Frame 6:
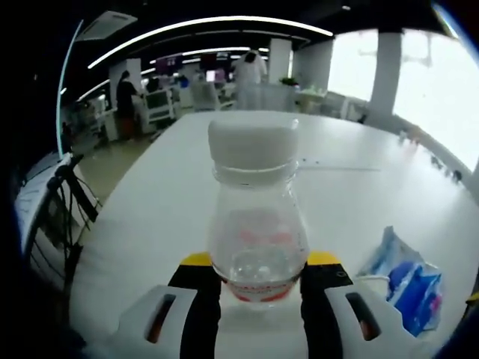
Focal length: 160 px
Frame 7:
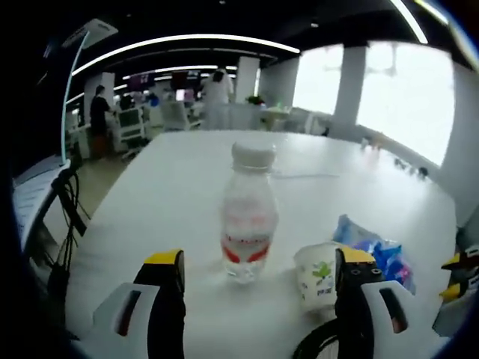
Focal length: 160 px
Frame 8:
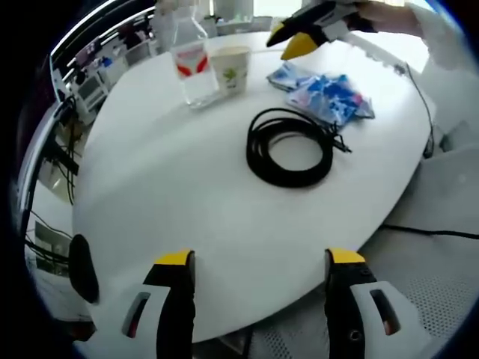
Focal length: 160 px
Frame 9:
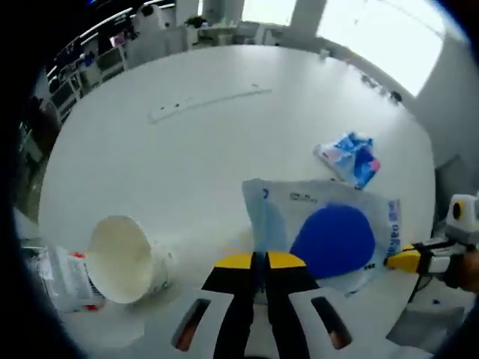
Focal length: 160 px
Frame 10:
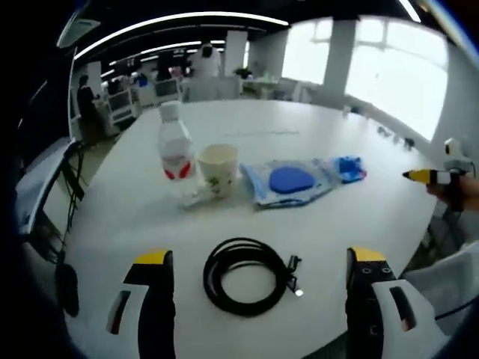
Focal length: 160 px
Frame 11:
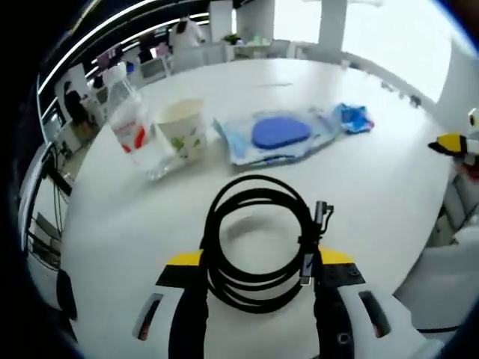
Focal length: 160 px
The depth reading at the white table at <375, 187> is 0.20 m.
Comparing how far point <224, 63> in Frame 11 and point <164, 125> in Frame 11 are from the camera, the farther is point <224, 63> in Frame 11.
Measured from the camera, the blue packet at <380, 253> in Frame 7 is 0.19 m away.
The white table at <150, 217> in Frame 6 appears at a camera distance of 0.23 m.
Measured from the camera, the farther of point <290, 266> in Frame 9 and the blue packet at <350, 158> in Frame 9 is the blue packet at <350, 158> in Frame 9.
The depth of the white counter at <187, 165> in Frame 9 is 0.21 m.
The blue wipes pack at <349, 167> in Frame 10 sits 0.40 m from the camera.
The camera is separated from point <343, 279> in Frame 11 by 0.06 m.
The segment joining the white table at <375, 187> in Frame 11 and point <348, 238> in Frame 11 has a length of 0.11 m.
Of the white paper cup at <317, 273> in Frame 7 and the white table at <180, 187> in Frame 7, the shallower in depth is the white paper cup.
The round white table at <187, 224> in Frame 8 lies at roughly 0.14 m from the camera.
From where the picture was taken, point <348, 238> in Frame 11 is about 0.16 m away.
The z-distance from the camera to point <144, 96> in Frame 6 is 1.77 m.
